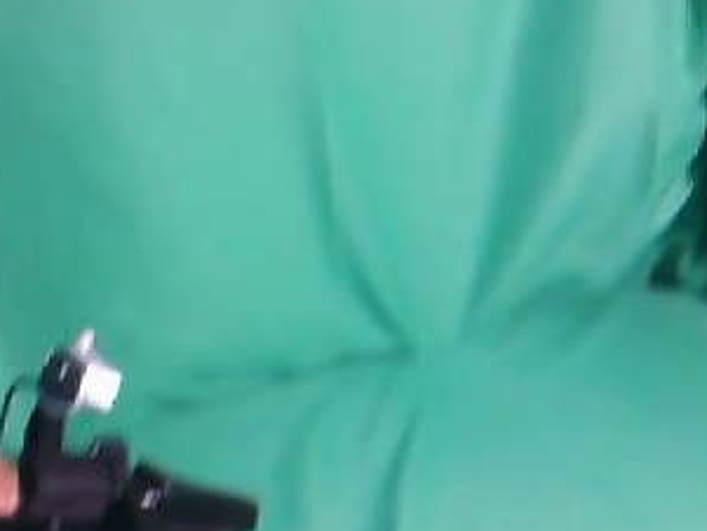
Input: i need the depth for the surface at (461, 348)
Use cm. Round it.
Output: 115 cm
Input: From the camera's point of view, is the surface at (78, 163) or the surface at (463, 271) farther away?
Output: The surface at (463, 271)
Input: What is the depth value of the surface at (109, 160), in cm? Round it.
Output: 93 cm
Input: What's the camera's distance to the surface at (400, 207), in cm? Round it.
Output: 107 cm
